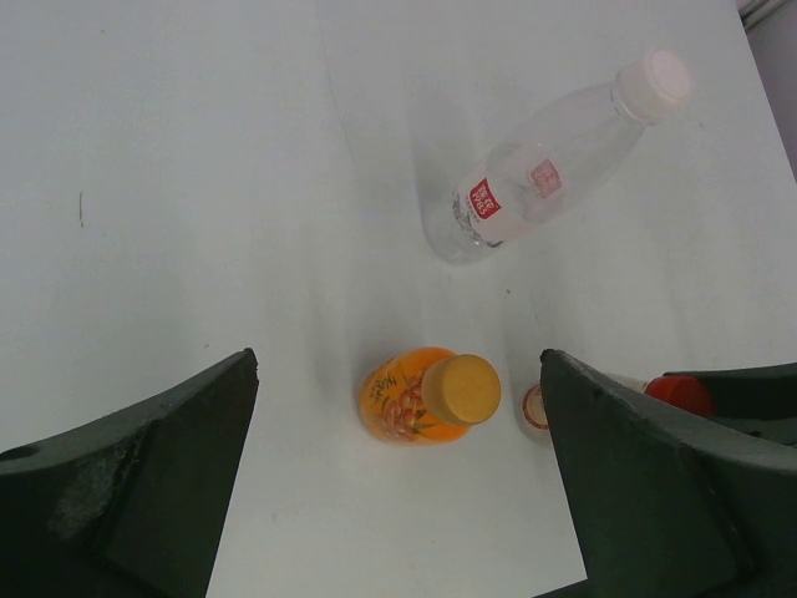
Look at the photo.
Prompt: In a Cartesian frame with y pointing up over the image, would subtracting the y of the bottle at (565, 150) from the y of the red cap at (685, 393) give a positive or negative number?
Response: Negative.

Prompt: Which way should I push the bottle at (565, 150) to get it closer to the red cap at (685, 393): left or right, from the camera's view?
Response: Right.

Prompt: In a left-right flipped copy of this picture, which side would the bottle at (565, 150) be on relative to the red cap at (685, 393), right or left?
Response: Right.

Prompt: In top-left-origin pixel coordinates, is the y of the bottle at (565, 150) minus the y of the red cap at (685, 393) negative or positive?
Response: Negative.

